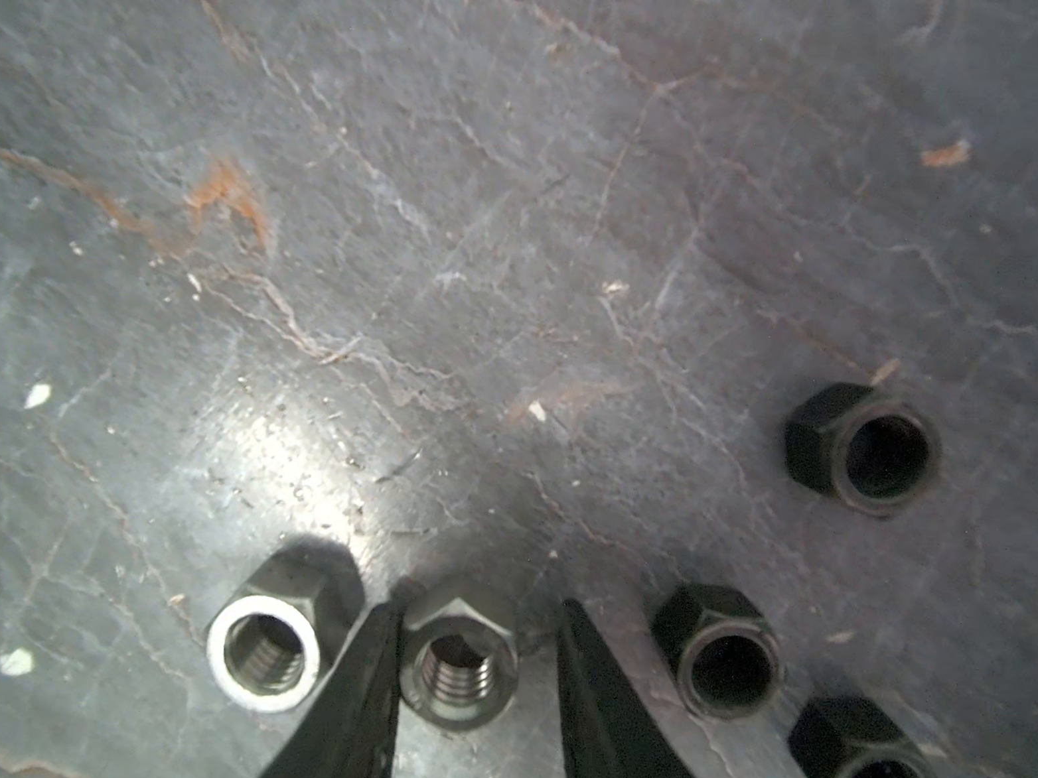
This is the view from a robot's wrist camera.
Question: In this wrist-camera shot, is the black hex nut @ 709,628 to the right or the left of the silver nut @ 280,603?
Answer: Right.

Question: Is the black hex nut @ 709,628 wider than 8 mm across? True or false?
Answer: True.

